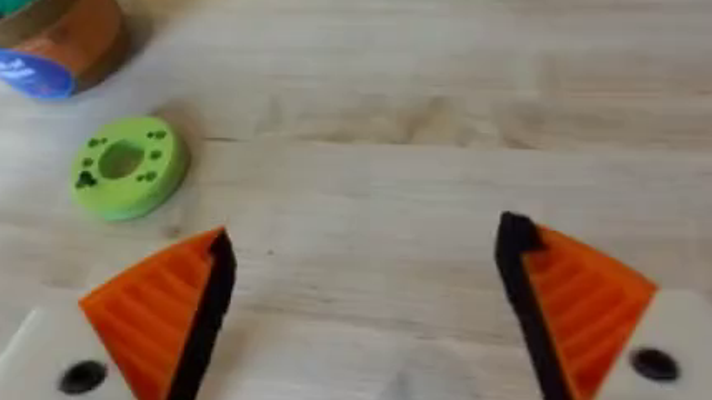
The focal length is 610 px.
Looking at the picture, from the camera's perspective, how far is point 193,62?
0.531 metres

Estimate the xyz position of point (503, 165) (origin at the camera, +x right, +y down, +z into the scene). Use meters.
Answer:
(0.101, -0.024, 0.416)

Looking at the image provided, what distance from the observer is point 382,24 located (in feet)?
1.678

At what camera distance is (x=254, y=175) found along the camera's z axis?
451mm

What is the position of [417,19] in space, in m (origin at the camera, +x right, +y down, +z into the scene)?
(0.051, -0.151, 0.507)

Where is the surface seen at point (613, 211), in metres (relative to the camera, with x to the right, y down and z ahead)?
(0.161, 0.007, 0.383)

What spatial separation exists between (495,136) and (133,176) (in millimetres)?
265

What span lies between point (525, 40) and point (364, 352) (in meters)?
0.272

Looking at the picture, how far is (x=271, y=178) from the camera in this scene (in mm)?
446

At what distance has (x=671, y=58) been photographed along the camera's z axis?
437 millimetres

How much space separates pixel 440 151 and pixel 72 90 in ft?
1.072

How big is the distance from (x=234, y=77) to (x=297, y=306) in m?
0.220

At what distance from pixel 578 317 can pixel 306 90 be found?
37.7cm

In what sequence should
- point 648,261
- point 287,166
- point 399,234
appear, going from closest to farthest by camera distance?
point 648,261
point 399,234
point 287,166

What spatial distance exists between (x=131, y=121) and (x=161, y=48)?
0.343 feet

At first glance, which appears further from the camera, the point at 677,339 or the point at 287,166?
the point at 287,166

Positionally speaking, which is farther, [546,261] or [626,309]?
[546,261]

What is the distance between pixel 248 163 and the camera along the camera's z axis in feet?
1.502

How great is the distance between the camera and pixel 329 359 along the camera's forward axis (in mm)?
366

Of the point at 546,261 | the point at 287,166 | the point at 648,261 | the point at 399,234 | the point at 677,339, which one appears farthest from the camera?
the point at 287,166

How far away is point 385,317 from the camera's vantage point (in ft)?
1.226

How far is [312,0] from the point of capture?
1.789 ft

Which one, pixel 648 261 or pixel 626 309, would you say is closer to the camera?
pixel 626 309
